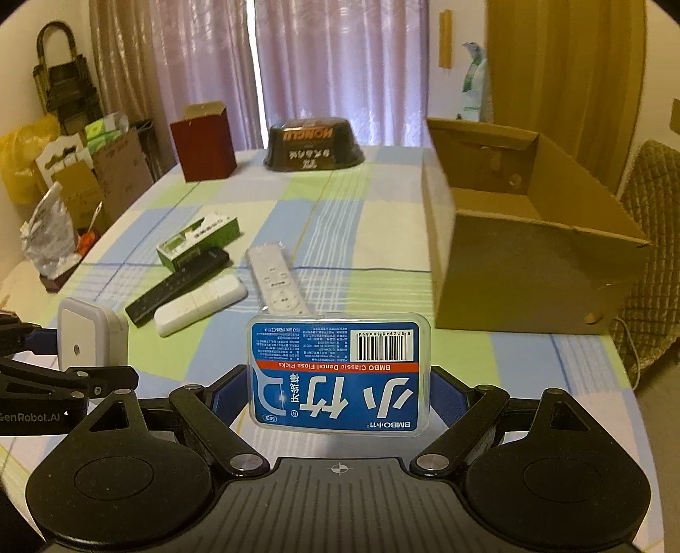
Prompt: Along the viewing direction, how far away is the floss box seen at x=340, y=373? I need it in millimeters. Reply in plain English.
Response: Looks like 117mm.

Prompt: How wide is the floss box seen at x=340, y=373, for grasping purposes? I need it in millimeters. Reply in plain English.
Response: 45mm

Prompt: What is the depth value of the open cardboard box seen at x=523, y=273? I need it in millimeters. Reply in plain English.
Response: That's 235mm.

